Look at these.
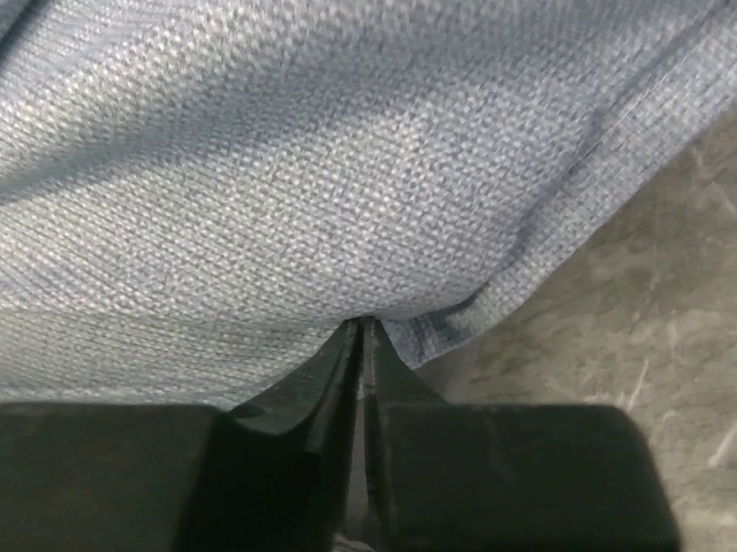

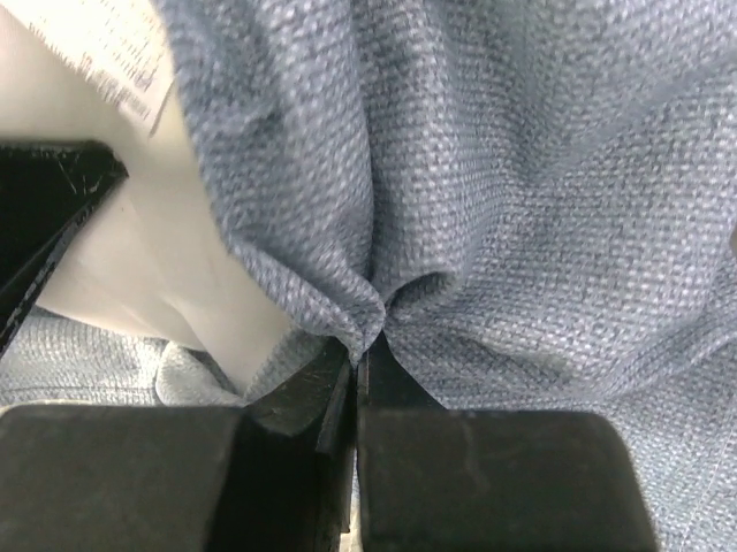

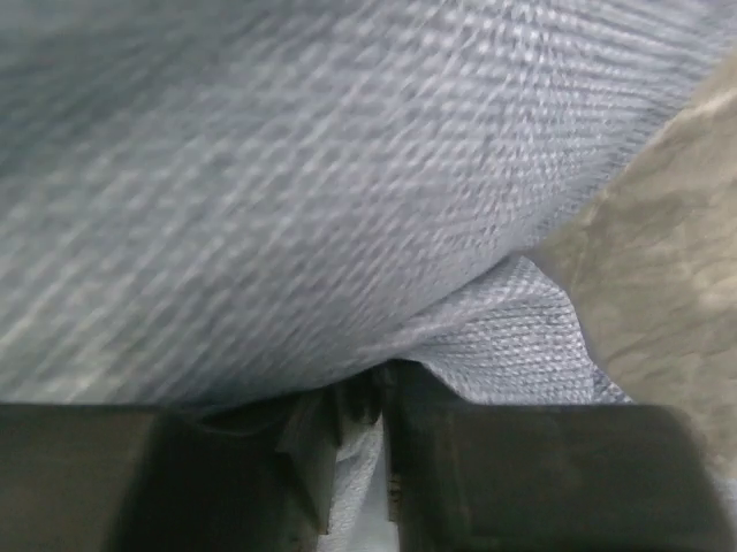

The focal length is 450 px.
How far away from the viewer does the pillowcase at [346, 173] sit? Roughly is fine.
7 cm

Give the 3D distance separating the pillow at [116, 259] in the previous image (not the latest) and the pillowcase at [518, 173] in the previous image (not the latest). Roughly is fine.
13 cm

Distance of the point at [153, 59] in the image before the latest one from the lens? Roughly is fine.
12 cm

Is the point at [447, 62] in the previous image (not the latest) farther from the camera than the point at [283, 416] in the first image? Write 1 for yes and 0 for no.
1

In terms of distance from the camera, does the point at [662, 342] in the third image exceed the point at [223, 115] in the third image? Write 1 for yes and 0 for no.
1

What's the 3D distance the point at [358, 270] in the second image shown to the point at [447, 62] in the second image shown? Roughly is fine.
5 cm

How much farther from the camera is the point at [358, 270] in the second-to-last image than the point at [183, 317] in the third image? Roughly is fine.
5 cm

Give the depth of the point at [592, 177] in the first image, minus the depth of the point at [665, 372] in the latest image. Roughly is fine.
-6 cm

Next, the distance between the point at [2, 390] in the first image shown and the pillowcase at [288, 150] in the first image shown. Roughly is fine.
14 cm

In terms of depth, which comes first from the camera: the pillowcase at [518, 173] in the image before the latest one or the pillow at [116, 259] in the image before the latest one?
the pillowcase

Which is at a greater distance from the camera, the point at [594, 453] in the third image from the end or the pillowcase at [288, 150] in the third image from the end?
the pillowcase at [288, 150] in the third image from the end

